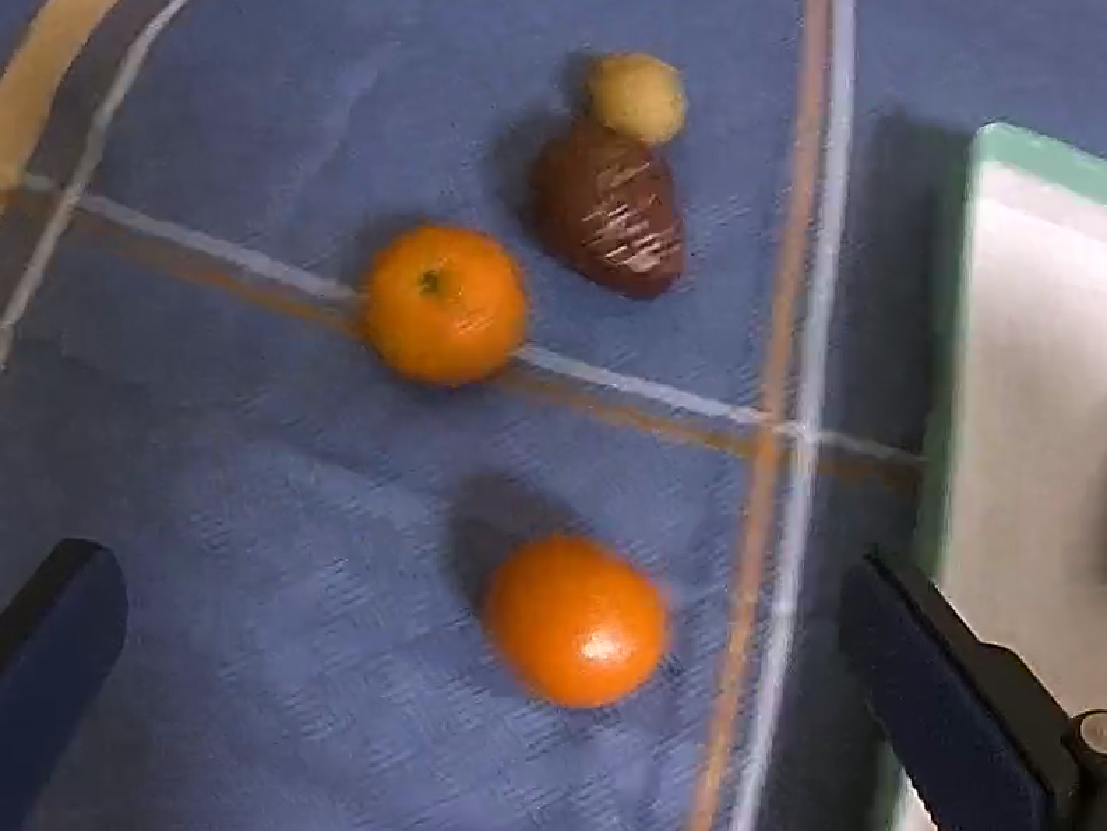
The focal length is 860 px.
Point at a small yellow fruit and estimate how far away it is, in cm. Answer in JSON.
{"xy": [634, 90], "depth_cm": 21.0}
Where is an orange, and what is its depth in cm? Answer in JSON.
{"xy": [571, 613], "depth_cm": 14.6}
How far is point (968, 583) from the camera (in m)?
0.173
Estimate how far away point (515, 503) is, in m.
0.184
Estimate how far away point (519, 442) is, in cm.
18.9
